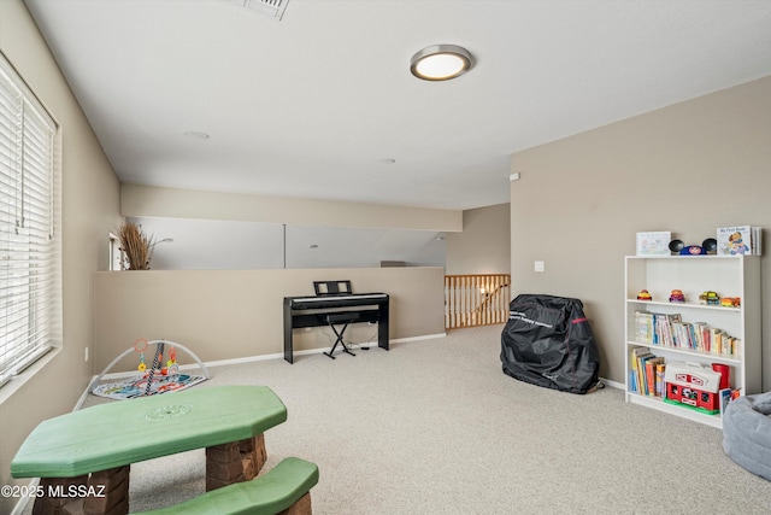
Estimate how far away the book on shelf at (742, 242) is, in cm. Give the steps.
Edges: (716, 240), (762, 241)
Real size ≈ 31.0 cm
Apparent size = √((762 − 716)² + (241 − 240)²) = 46 px
Focal length ≈ 380 px
Distance from the camera = focal length × real size / apparent size = 380 × 31.0 / 46 = 256.1 cm
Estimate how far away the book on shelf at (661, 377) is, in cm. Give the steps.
Edges: (661, 361), (660, 398)
Real size ≈ 29.2 cm
Apparent size = √((661 − 660)² + (398 − 361)²) = 37 px
Distance from the camera = focal length × real size / apparent size = 380 × 29.2 / 37 = 299.9 cm
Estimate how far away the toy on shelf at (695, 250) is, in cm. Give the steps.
Edges: (668, 247), (717, 245)
Real size ≈ 35.7 cm
Apparent size = √((717 − 668)² + (247 − 245)²) = 49 px
Distance from the camera = focal length × real size / apparent size = 380 × 35.7 / 49 = 276.9 cm
